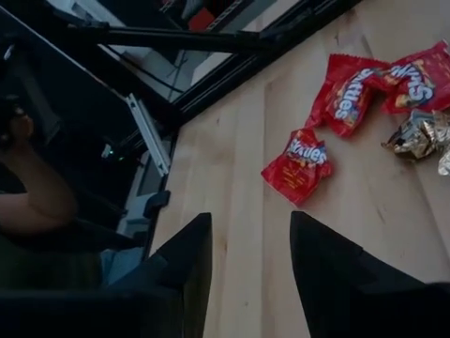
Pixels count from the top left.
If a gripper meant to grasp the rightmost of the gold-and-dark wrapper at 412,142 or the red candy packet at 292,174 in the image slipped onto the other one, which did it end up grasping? the red candy packet
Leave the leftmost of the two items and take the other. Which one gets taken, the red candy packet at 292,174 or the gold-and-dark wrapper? the gold-and-dark wrapper
